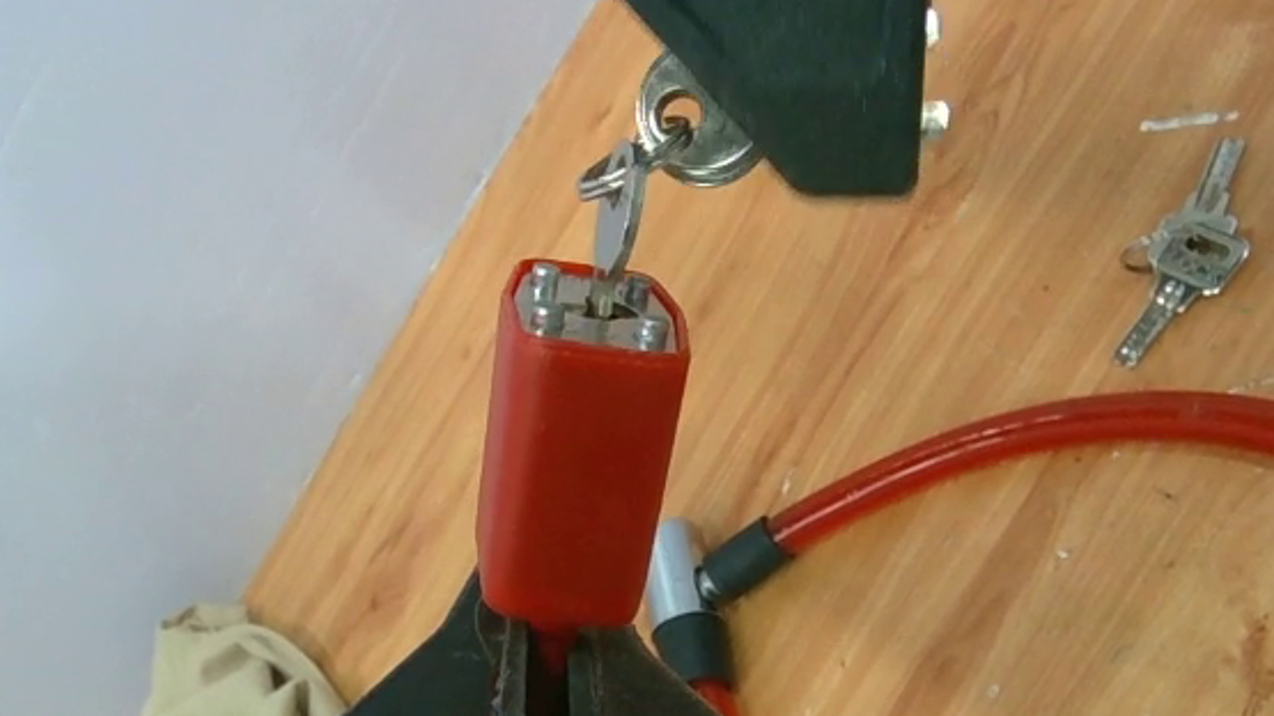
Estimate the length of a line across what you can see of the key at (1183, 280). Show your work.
True span: about 4.2 cm
Edges: (1125, 365), (1219, 229)
Span in pixels = sqrt((1219 - 1125)^2 + (365 - 229)^2) = 165 px
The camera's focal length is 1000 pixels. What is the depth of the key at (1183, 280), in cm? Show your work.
Depth = focal length * true span / span in pixels = 1000 * 4.2 / 165 = 25.5 cm
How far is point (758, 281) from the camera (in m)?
0.392
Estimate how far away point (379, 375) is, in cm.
62.1
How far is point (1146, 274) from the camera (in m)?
0.271
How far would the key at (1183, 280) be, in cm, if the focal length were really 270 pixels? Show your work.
Depth = focal length * true span / span in pixels = 270 * 4.2 / 165 = 6.9 cm
